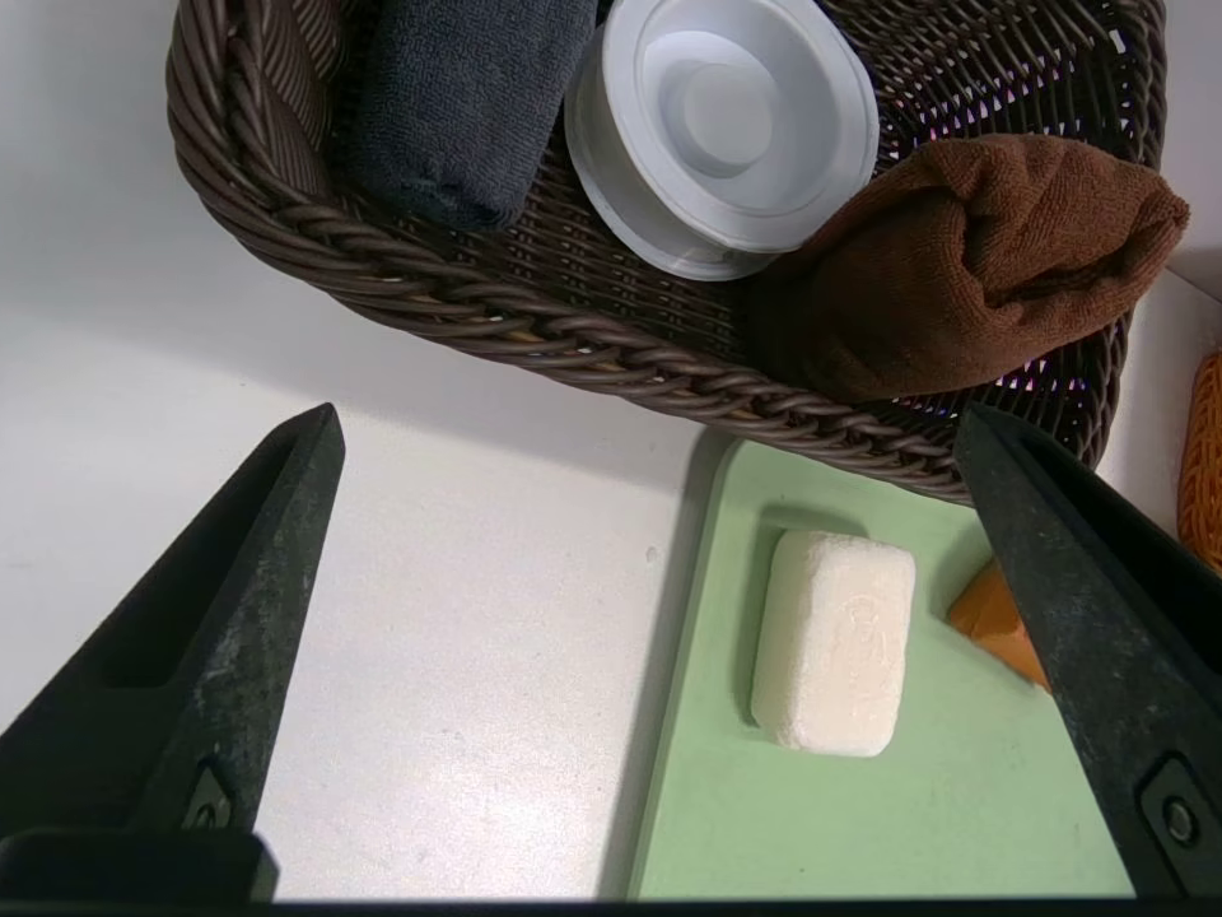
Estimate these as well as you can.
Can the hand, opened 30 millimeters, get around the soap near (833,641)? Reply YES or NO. NO
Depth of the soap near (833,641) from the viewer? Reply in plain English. The camera is 315 millimeters from the soap near (833,641).
